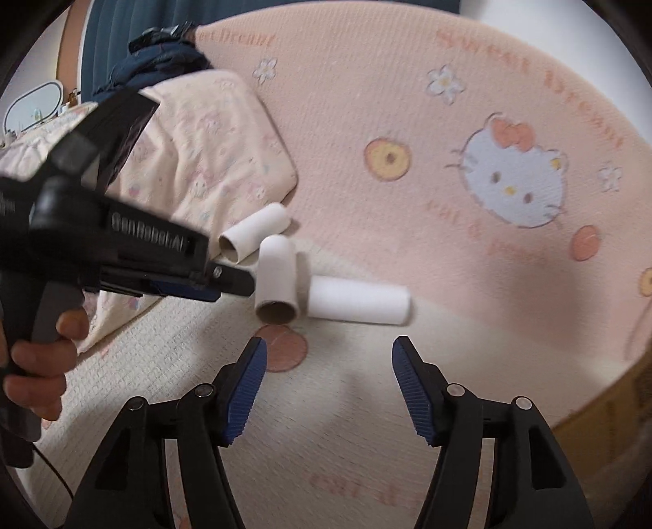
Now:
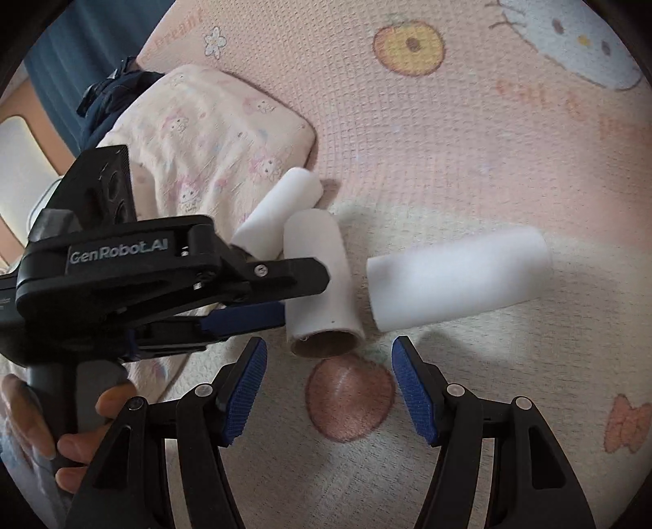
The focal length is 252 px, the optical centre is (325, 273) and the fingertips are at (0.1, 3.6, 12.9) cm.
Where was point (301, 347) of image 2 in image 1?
[259, 311]
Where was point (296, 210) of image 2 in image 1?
[271, 232]
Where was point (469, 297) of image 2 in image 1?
[358, 314]
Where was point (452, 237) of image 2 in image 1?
[359, 282]
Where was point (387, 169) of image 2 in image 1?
[334, 229]
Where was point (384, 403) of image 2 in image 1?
[300, 355]
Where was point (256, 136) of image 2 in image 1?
[261, 167]
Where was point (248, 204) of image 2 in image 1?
[238, 214]
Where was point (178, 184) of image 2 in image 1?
[196, 173]
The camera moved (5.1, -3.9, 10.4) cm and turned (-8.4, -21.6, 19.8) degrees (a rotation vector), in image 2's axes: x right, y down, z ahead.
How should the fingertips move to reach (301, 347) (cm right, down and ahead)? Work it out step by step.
Same point in image 1: (259, 311)
Lens distortion: small
Without the rotation = (259, 311) rotated by (8.4, 21.6, -19.8) degrees = (364, 277)
Disparity in y = 277 - 347 = -70 px
Pixels from centre = 277 - 273 = 4 px
Depth = (focal length * move down - pixels from centre * move ahead) / disparity = (252 * (-3.9) - 4 * 10.4) / (-70) = (-982.8 - 41.6) / (-70) = -1024.4 / (-70) = 14.6 cm
Right of the camera: about -1.5 cm
Down from the camera: about 4.5 cm
From the fingertips = (right, down, depth) - fingertips = (-1.5, 4.5, 14.6) - (0.1, 3.6, 12.9) = (-1.6, 0.9, 1.7) cm
Is that point where the fingertips would close? maybe
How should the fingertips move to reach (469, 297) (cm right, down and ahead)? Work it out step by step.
Same point in image 1: (358, 314)
Lens distortion: too large to triangulate
Depth: about 11.7 cm
Right of the camera: about 7.6 cm
Down from the camera: about 1.3 cm
From the fingertips = (right, down, depth) - fingertips = (7.6, 1.3, 11.7) - (0.1, 3.6, 12.9) = (7.5, -2.3, -1.2) cm
Is that point where the fingertips would close? no
